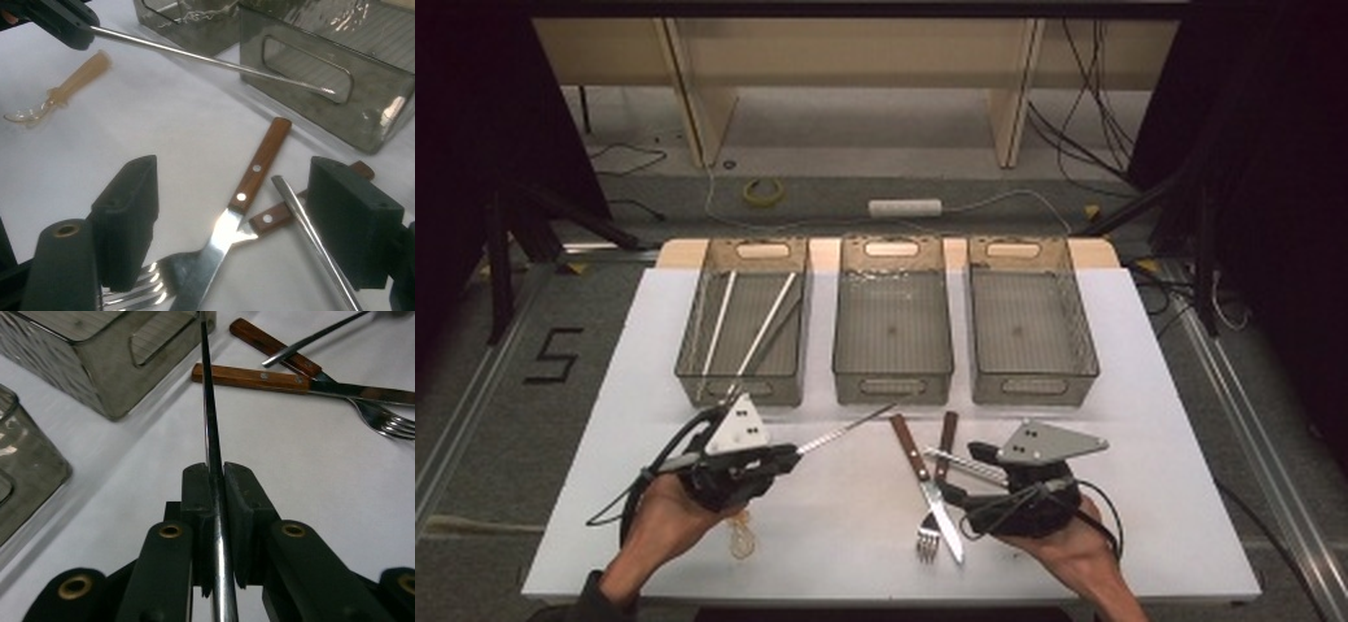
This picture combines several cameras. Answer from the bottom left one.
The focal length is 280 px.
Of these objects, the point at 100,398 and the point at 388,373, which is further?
the point at 388,373

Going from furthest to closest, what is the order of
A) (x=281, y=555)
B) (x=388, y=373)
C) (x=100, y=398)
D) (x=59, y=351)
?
1. (x=388, y=373)
2. (x=100, y=398)
3. (x=59, y=351)
4. (x=281, y=555)

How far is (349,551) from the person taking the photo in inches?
6.90

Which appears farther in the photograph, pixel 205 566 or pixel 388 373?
pixel 388 373

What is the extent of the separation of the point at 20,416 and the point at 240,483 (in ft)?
0.410

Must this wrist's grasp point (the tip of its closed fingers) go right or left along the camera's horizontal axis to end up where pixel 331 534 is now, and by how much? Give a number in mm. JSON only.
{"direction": "right", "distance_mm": 74}

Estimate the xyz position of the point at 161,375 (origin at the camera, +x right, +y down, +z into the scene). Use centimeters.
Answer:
(-4.0, -7.9, 23.9)

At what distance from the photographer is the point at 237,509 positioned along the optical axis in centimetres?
8.1

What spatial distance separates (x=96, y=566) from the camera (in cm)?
17.1

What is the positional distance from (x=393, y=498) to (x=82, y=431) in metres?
0.232

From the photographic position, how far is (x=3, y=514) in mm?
163

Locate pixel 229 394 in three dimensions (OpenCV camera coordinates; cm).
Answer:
(1.8, -6.1, 23.9)

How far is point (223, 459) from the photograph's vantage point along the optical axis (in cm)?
20.8

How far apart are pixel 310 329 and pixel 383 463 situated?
0.152 metres

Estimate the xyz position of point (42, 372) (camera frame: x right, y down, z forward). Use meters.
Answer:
(-0.144, -0.082, 0.235)

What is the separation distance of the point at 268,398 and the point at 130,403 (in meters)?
0.114

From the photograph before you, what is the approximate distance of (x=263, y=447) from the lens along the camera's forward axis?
212 millimetres

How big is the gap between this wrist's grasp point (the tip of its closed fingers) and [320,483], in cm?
11.2

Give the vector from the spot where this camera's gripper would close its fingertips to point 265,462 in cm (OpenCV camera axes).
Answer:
(3.8, -1.0, 9.4)

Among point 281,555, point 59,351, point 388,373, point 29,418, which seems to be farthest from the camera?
point 388,373

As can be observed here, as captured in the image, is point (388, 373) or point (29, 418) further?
point (388, 373)

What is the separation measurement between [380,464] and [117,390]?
0.644 ft

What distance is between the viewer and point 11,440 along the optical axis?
5.65 inches

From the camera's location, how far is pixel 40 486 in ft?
0.589

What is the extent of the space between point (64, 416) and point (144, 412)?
0.069m

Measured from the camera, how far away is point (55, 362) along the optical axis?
7.88 inches

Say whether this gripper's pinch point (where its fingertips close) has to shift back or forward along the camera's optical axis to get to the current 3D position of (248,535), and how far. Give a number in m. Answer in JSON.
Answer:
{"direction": "back", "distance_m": 0.037}
